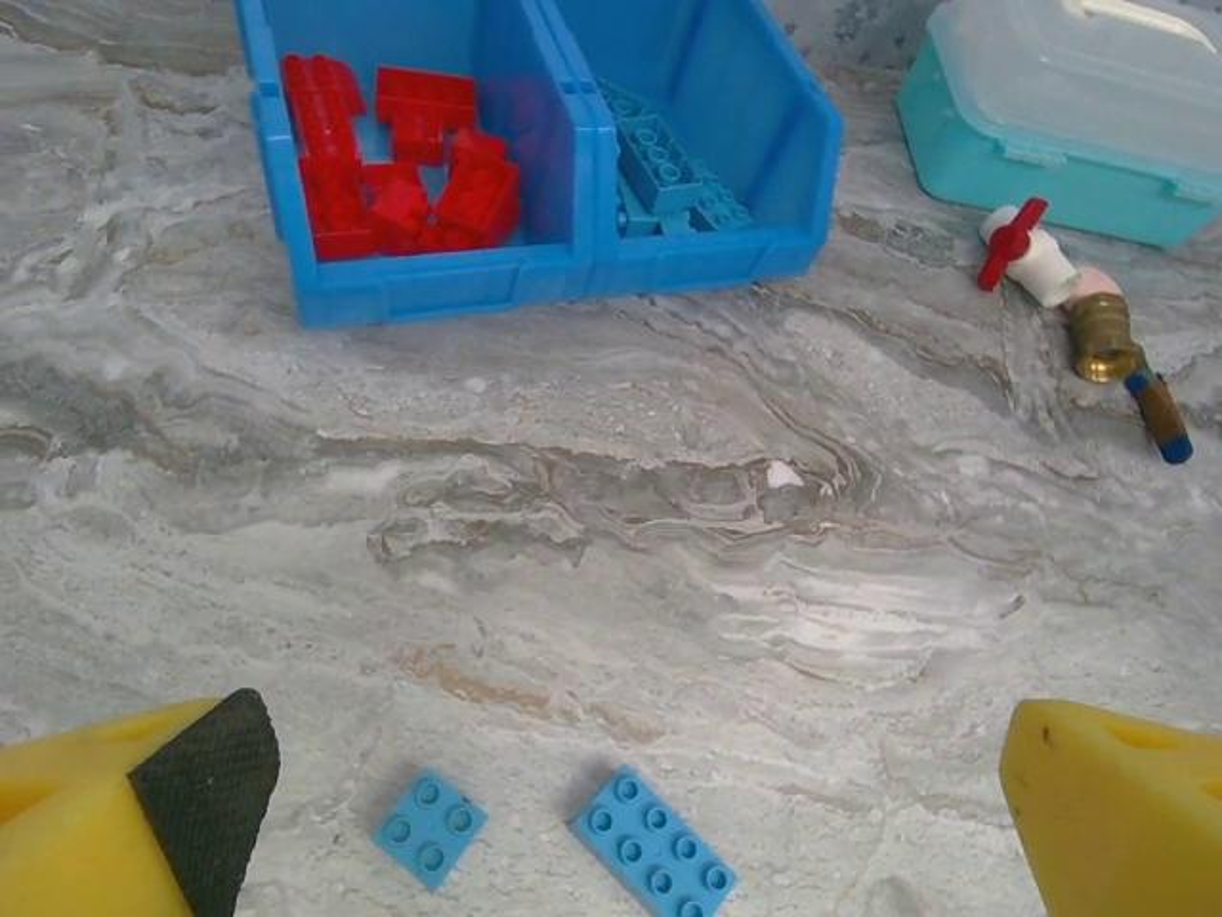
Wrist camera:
To bring the blue brick @ (434,822) into the middle of the view after focusing on the light blue lego @ (655,167), should I tell the operator to pan right or left?
A: left B: right
A
Scrolling through this picture from its upper end, which of the blue brick @ (434,822) or the light blue lego @ (655,167) do you come across first?
A: the blue brick B: the light blue lego
B
Which way, left or right, should the view swing so the shot moves off the blue brick @ (434,822) and onto the light blue lego @ (655,167)?
A: right B: left
A
